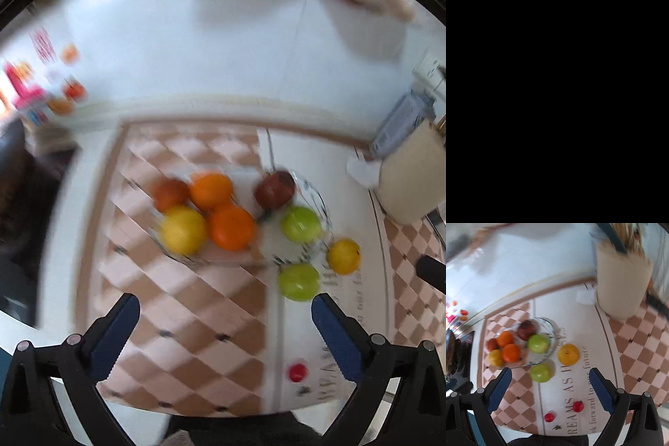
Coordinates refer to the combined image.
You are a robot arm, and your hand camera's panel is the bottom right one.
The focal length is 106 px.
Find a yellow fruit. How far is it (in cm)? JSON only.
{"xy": [568, 354], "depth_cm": 24.8}
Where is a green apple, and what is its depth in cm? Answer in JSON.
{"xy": [538, 344], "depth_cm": 28.8}
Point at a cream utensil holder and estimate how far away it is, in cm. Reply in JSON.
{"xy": [619, 288], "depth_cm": 18.7}
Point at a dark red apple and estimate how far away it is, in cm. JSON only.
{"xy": [526, 329], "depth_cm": 31.0}
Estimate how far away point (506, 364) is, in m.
0.350
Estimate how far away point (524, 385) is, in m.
0.316
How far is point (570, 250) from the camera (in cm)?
27.2
